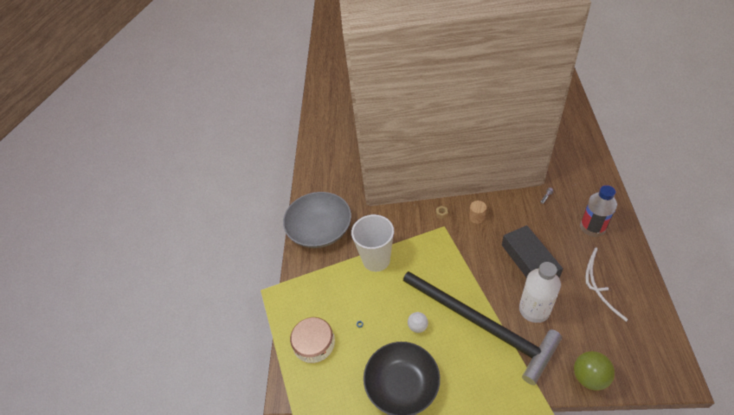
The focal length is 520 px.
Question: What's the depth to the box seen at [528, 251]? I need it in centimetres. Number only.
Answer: 109.3

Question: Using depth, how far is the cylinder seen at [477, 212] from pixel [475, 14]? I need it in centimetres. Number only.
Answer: 44.0

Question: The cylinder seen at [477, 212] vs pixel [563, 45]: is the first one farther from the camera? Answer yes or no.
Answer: yes

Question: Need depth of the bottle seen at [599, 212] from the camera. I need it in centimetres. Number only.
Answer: 108.7

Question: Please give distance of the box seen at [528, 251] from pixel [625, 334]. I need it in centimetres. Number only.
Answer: 23.7

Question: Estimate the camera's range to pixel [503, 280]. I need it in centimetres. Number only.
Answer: 109.9

